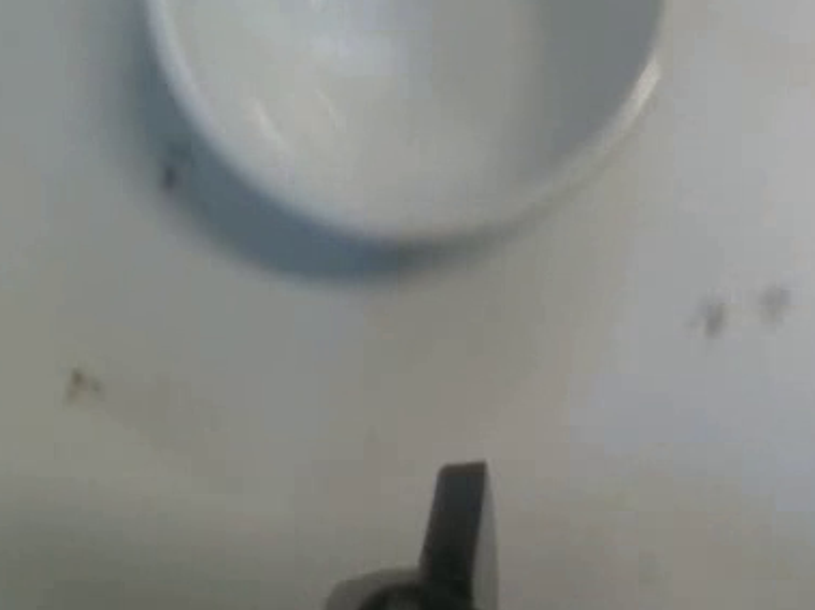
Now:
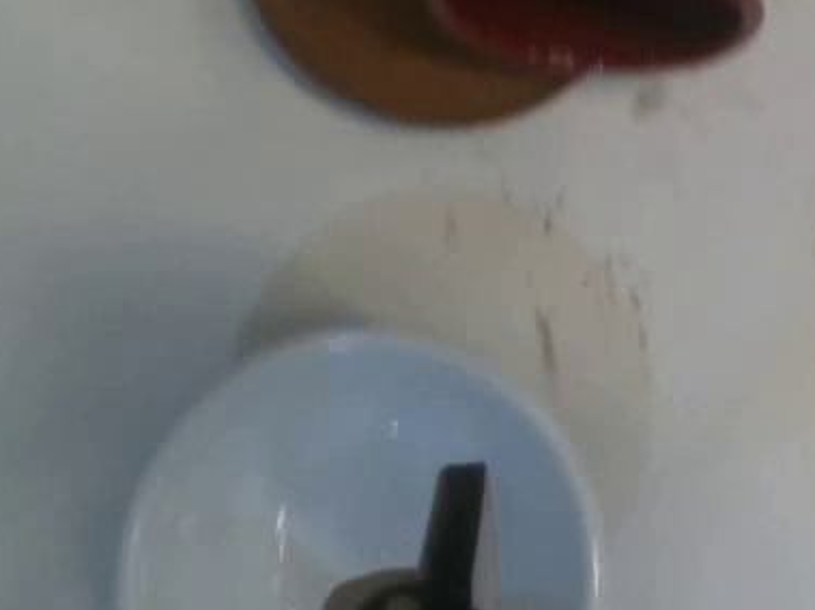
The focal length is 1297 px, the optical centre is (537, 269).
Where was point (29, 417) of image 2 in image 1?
[1, 33]
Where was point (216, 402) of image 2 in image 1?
out of view
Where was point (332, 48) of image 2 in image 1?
out of view
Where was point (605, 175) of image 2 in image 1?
out of view
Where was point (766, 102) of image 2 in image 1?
out of view
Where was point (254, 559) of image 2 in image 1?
[294, 87]
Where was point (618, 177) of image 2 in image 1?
out of view
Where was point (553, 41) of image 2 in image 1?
out of view
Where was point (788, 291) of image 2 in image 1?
out of view
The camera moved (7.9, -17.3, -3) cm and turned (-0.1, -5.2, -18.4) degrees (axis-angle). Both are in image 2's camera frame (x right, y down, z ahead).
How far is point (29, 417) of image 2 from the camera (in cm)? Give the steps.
Same point in image 1: (1, 33)
Lens distortion: small
Without the rotation = (1, 33) rotated by (0.1, 5.2, 18.4) degrees = (230, -97)
Parallax in y = -97 - 417 = -514 px
Pixels from centre = -97 - 269 = -366 px
Depth = (focal length * move down - pixels from centre * move ahead) / parallax = (1297 * (-17.3) - (-366) * (-3)) / (-514) = (-22438.1 - 1098) / (-514) = -23536.1 / (-514) = 45.8 cm
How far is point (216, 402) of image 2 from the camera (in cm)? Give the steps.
Same point in image 1: out of view, so can't triangulate
Depth ≈ 38.8 cm
